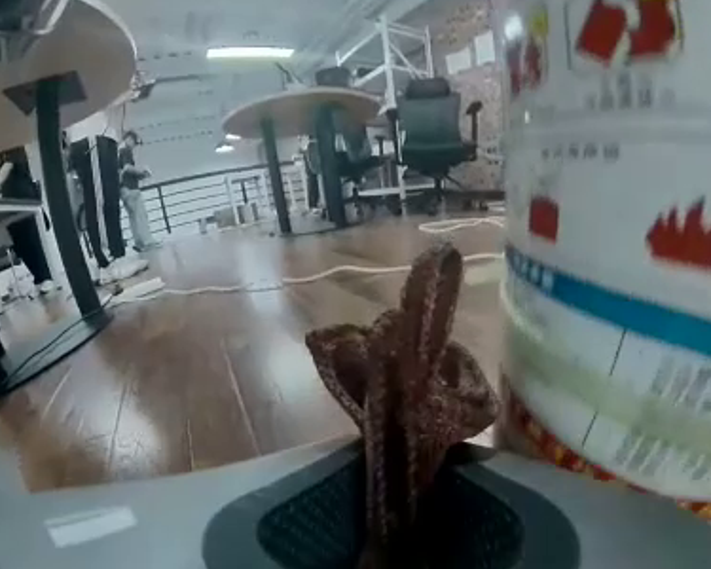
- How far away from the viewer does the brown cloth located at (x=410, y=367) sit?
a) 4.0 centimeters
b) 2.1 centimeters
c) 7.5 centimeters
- c)
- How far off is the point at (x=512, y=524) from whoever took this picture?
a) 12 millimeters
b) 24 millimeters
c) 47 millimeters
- c)
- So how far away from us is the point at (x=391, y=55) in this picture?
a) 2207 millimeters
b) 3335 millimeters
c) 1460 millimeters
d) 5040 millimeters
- a)
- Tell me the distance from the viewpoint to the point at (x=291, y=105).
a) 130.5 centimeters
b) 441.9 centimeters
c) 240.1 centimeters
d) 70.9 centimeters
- a)
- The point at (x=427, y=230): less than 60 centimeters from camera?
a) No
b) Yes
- a)
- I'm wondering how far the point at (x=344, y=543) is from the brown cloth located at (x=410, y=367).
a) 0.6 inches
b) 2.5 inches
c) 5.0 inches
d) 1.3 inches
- b)
